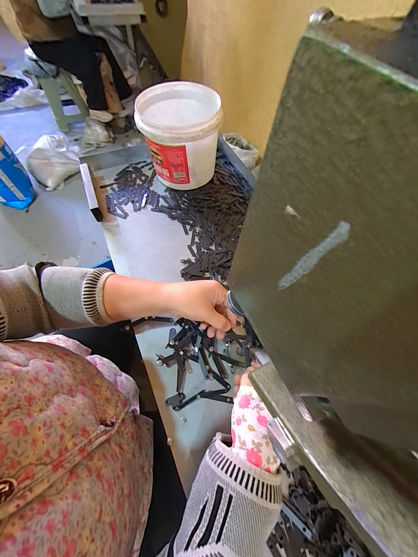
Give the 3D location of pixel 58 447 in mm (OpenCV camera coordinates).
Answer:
(-138, 156, 184)

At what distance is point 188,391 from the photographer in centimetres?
32.0

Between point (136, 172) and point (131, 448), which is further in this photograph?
point (136, 172)

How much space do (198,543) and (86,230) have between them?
1688 mm

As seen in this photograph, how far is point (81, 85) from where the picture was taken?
164.7 cm

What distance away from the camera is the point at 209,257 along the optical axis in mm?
434

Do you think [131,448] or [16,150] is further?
[16,150]

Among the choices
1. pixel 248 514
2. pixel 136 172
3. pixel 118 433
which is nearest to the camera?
pixel 248 514

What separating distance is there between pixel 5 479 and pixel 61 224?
177.1 cm

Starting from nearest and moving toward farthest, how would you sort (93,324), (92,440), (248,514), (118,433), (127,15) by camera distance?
(248,514) < (92,440) < (118,433) < (93,324) < (127,15)

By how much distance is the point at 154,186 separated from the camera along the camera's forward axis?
0.533 m

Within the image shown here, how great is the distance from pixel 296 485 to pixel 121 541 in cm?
21.8

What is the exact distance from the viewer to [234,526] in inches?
7.14

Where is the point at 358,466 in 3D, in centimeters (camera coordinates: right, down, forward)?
(7.5, 9.4, 10.0)

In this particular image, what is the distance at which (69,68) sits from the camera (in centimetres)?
158.2

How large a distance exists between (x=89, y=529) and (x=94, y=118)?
2549 mm

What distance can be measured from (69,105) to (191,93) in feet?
7.641

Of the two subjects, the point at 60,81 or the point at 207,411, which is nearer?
the point at 207,411

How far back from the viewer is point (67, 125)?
193.1cm

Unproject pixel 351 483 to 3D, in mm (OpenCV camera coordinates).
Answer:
(68, 98, 96)

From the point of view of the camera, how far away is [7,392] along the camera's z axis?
172 mm

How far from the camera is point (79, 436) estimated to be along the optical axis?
0.205 metres

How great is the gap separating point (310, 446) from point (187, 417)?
240 mm
